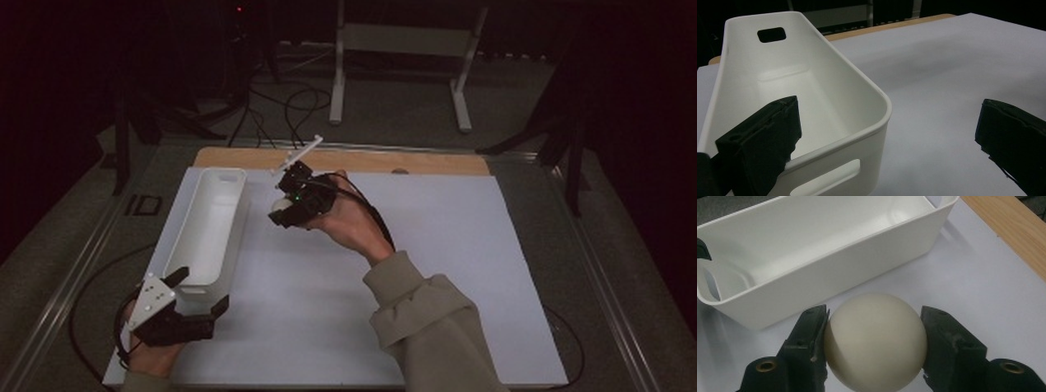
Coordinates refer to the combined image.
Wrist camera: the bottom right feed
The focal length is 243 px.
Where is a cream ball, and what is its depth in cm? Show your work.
Pixel: (875, 343)
Edges: (825, 344), (926, 344)
Size in the image = 926 - 825 = 101 px
True size: about 3.7 cm
Distance from the camera = focal length * true size / size in the image = 243 * 3.7 / 101 = 8.9 cm
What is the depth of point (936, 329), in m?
0.09
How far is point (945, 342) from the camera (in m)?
0.08
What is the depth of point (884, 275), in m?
0.32
